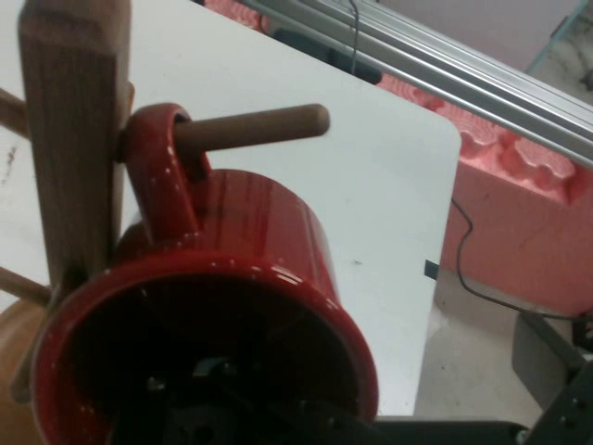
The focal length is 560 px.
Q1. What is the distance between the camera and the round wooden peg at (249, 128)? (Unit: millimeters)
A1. about 154 mm

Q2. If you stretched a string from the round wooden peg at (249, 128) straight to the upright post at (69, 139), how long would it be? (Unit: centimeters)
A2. about 4.8 cm

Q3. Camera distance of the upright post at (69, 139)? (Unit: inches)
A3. about 5.9 in

